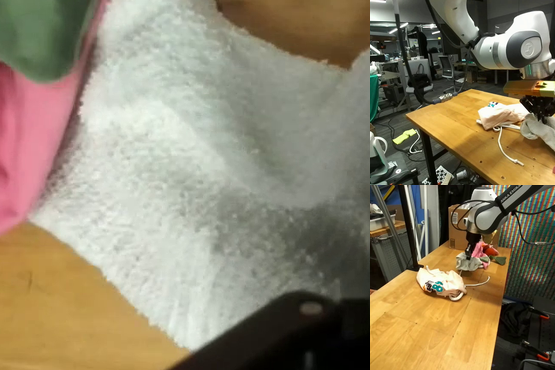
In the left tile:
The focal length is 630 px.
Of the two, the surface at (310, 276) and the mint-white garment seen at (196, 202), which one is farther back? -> That's the mint-white garment seen at (196, 202).
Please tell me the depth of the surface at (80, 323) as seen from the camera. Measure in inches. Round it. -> About 13in.
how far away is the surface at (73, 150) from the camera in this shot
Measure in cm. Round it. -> Maybe 23cm.
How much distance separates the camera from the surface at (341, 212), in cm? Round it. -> 16cm or so.
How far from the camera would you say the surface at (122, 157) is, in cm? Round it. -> The camera is 21cm from the surface at (122, 157).
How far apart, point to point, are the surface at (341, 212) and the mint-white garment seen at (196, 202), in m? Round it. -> I'd say 0.05m.
